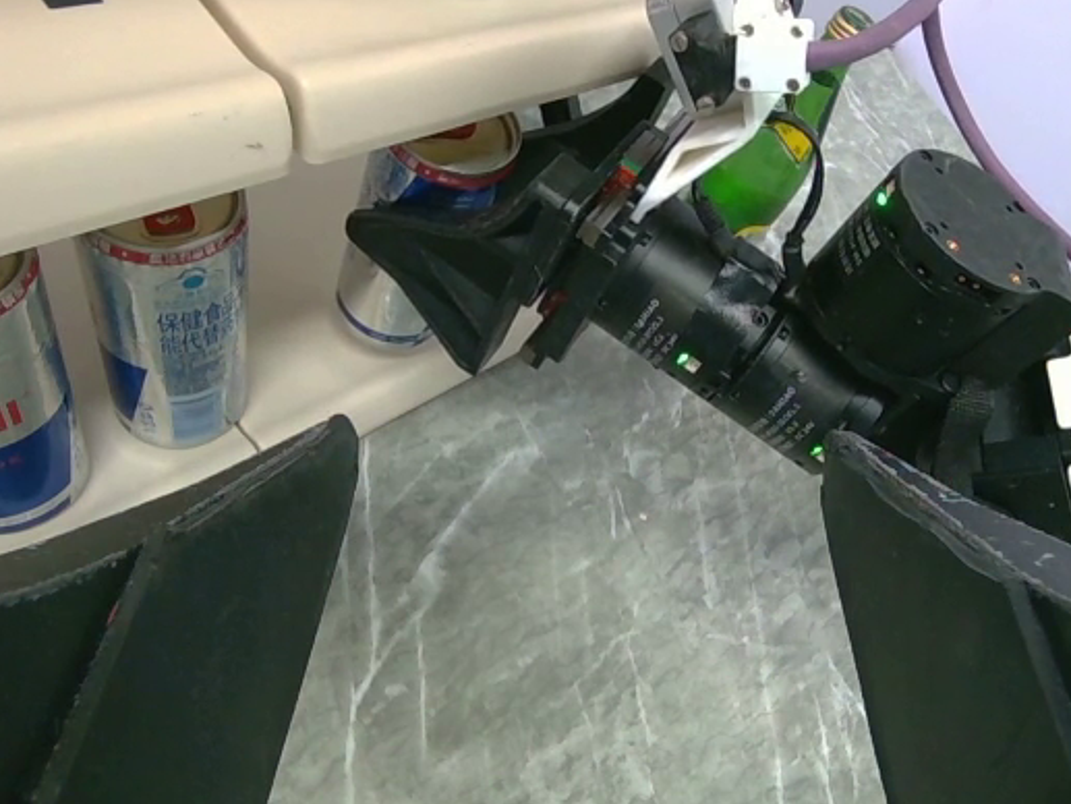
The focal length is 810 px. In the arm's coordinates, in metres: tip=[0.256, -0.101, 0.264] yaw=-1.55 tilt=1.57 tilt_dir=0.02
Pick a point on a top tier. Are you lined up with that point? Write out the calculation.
Top tier: at (384, 59)
Going straight down, the gripper lands at: (376, 753)
Gap right in the image ~ -0.058 m
Gap up in the image ~ 0.126 m
Image right, in the arm's axes = (cos(yaw), sin(yaw)) = (cos(-1.55), sin(-1.55)) = (0.021, -1.000)
Image up, in the arm's axes = (-sin(yaw), cos(yaw)) = (1.000, 0.021)
Move = gap right * image right + gap up * image up = -0.058 * (0.021, -1.000) + 0.126 * (1.000, 0.021) = (0.125, 0.061) m
New position = tip + move = (0.256, -0.101) + (0.125, 0.061) = (0.381, -0.040) m
Distance to move = sqrt(0.125**2 + 0.061**2) = 0.139 m
Lined up (within 0.02 m)? 0.139 >= 0.02, so no
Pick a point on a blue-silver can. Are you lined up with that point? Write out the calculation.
Blue-silver can: at (452, 168)
Going straight down, the gripper lands at: (376, 753)
Gap right in the image ~ -0.031 m, ignoring height (the point only appears right of the landing spot because of the viewpoint)
Gap up in the image ~ 0.155 m
Image right, in the arm's axes = (cos(yaw), sin(yaw)) = (cos(-1.55), sin(-1.55)) = (0.021, -1.000)
Image up, in the arm's axes = (-sin(yaw), cos(yaw)) = (1.000, 0.021)
Move = gap right * image right + gap up * image up = -0.031 * (0.021, -1.000) + 0.155 * (1.000, 0.021) = (0.154, 0.034) m
New position = tip + move = (0.256, -0.101) + (0.154, 0.034) = (0.410, -0.067) m
Distance to move = sqrt(0.154**2 + 0.034**2) = 0.158 m
Lined up (within 0.02 m)? 0.158 >= 0.02, so no
